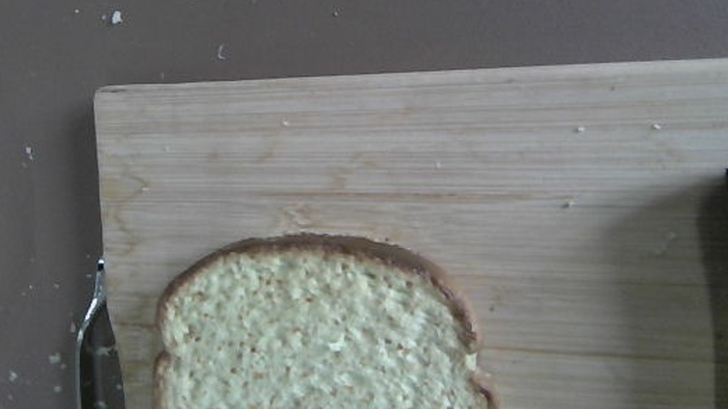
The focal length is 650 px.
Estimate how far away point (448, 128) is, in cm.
20.3
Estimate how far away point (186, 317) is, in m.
0.208
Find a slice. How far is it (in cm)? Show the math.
Pixel: (318, 349)
Edge pixels: (165, 350), (476, 350)
Size in the image = 476 - 165 = 311 px
Real size ~ 9.9 cm
Depth = focal length * real size / size in the image = 650 * 9.9 / 311 = 20.7 cm
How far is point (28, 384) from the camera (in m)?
0.267
